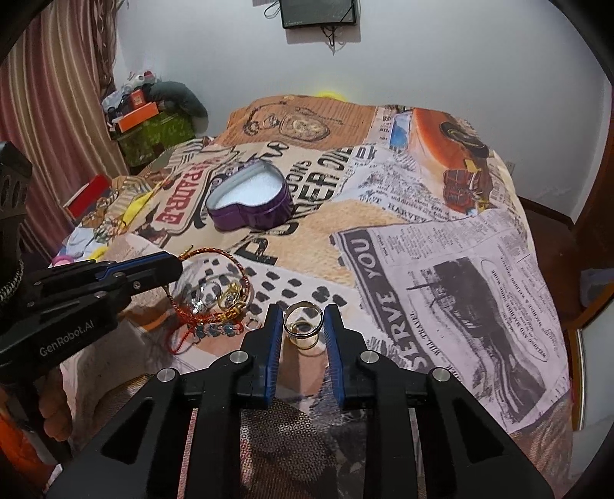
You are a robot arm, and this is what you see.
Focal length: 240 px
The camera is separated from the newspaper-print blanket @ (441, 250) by 0.213 metres.
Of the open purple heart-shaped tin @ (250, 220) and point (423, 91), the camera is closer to the open purple heart-shaped tin @ (250, 220).
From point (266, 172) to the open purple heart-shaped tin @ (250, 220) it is 0.076 metres.
